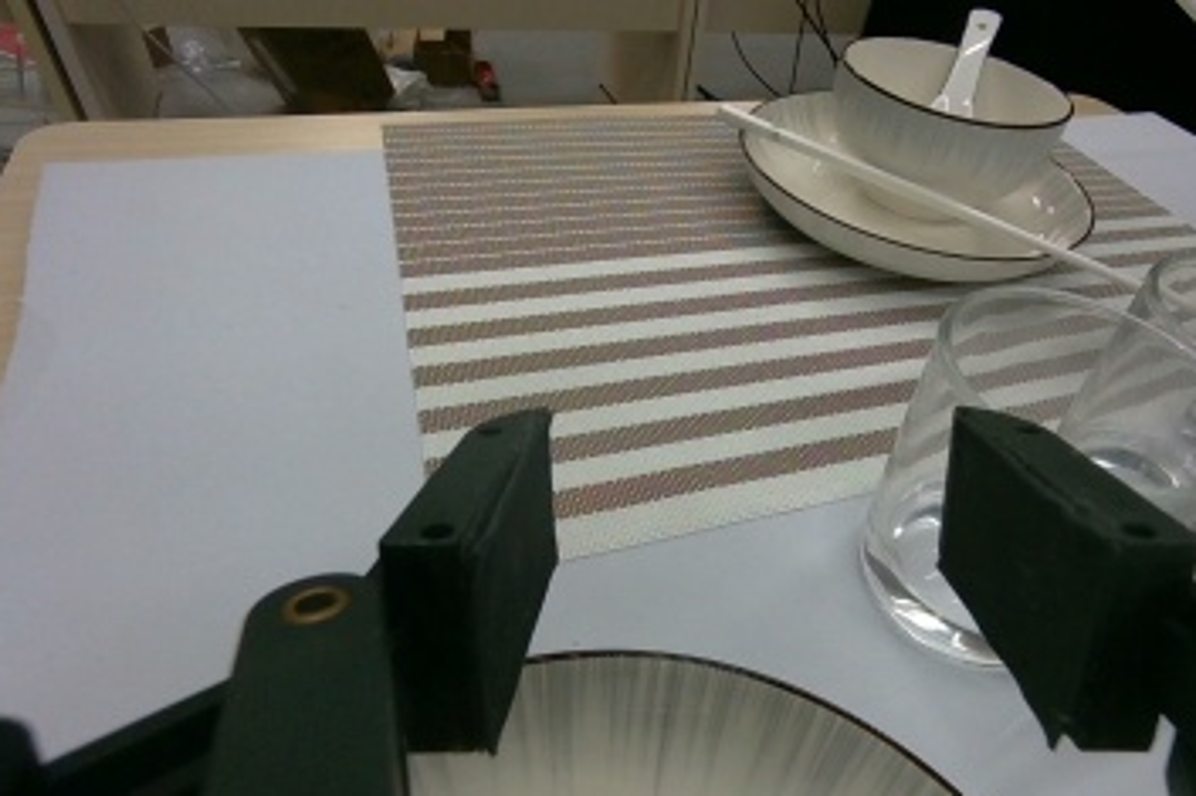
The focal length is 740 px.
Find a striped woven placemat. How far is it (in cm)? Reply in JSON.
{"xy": [625, 299], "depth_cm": 31.2}
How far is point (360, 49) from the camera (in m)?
1.70
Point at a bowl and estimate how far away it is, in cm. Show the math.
Location: (967, 157)
Edges: (837, 70), (1049, 159)
Size in pixels = sqrt((1049 - 837)^2 + (159 - 70)^2) = 230 px
True size ≈ 10.7 cm
Depth = focal length * true size / size in pixels = 740 * 10.7 / 230 = 34.4 cm
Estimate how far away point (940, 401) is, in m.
0.17
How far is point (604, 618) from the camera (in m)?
0.20
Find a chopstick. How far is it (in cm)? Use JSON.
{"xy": [747, 123], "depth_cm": 36.4}
